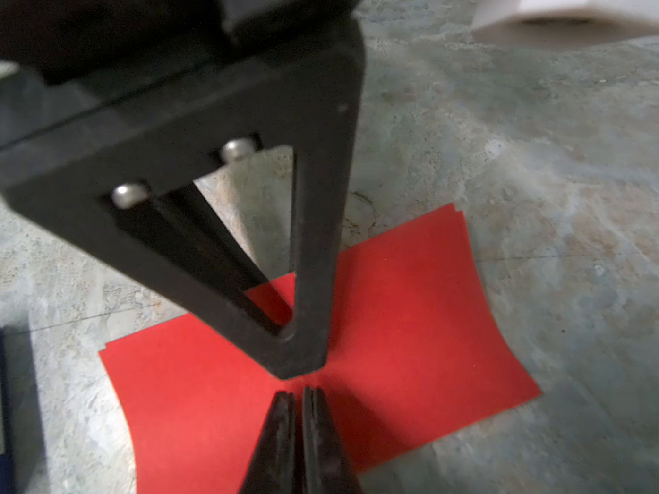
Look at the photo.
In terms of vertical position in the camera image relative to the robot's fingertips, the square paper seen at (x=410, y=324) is further up.
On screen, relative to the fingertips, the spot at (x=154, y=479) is lower.
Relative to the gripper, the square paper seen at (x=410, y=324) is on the right.
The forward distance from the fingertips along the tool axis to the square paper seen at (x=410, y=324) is 0.017 metres.
